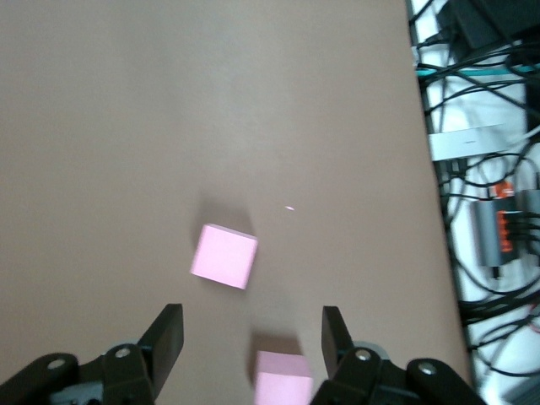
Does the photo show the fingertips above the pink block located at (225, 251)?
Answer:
No.
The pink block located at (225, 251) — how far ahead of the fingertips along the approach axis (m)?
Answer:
Roughly 0.220 m ahead of the tips.
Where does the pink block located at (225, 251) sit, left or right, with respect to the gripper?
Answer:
I'd say left.
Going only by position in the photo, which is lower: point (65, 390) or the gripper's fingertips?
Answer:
In the photo, point (65, 390) appears lower than the gripper's fingertips.
